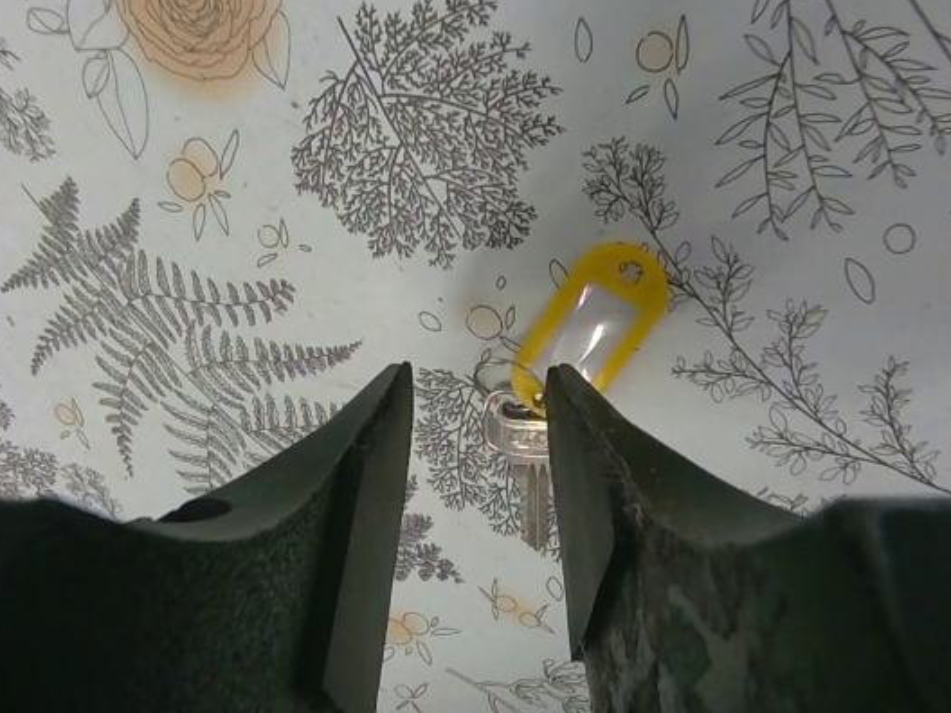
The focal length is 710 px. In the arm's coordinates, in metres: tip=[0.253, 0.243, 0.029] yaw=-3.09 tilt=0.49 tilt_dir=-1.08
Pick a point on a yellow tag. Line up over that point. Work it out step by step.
Yellow tag: at (611, 299)
Going straight down, the gripper lands at: (503, 326)
Offset right in the picture ≈ 0.025 m
Offset up in the picture ≈ 0.011 m
Picture right, in the arm's axes = (cos(yaw), sin(yaw)) = (cos(-3.09), sin(-3.09)) = (-0.999, -0.052)
Picture up, in the arm's axes = (-sin(yaw), cos(yaw)) = (0.052, -0.999)
Move = offset right × picture right + offset up × picture up = 0.025 × (-0.999, -0.052) + 0.011 × (0.052, -0.999) = (-0.024, -0.012) m
Goal = tip + move = (0.253, 0.243) + (-0.024, -0.012) = (0.229, 0.231) m
Length of the move = √((-0.024)² + (-0.012)²) = 0.027 m
Lined up already (within 0.02 m)? 0.027 ≥ 0.02, so no
